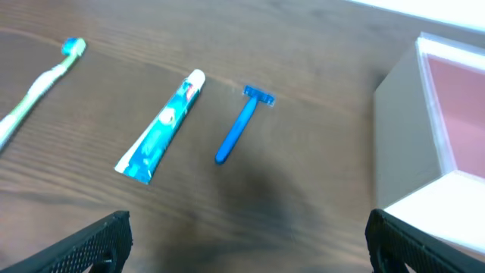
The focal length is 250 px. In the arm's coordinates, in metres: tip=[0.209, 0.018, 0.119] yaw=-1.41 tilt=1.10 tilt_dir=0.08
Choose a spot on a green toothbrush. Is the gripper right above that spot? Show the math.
Green toothbrush: pixel (74, 45)
Where the gripper would land: (217, 271)
Gap right in the picture ~ -0.200 m
Gap up in the picture ~ 0.245 m
Picture right, in the arm's axes = (cos(yaw), sin(yaw)) = (cos(-1.41), sin(-1.41)) = (0.160, -0.987)
Picture up, in the arm's axes = (-sin(yaw), cos(yaw)) = (0.987, 0.160)
Move = gap right * picture right + gap up * picture up = -0.200 * (0.160, -0.987) + 0.245 * (0.987, 0.160) = (0.210, 0.237) m
Goal = tip + move = (0.209, 0.018) + (0.210, 0.237) = (0.419, 0.255) m
Distance to move = sqrt(0.210**2 + 0.237**2) = 0.317 m
Lined up (within 0.02 m)? 0.317 >= 0.02, so no
